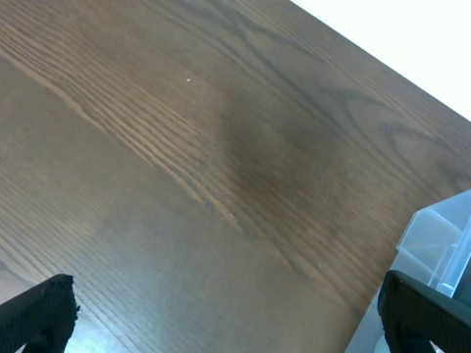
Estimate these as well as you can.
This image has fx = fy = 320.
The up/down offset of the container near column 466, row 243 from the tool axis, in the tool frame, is 0.111 metres down.
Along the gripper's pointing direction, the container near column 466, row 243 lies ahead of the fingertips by 0.164 metres.
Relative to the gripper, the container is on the right.
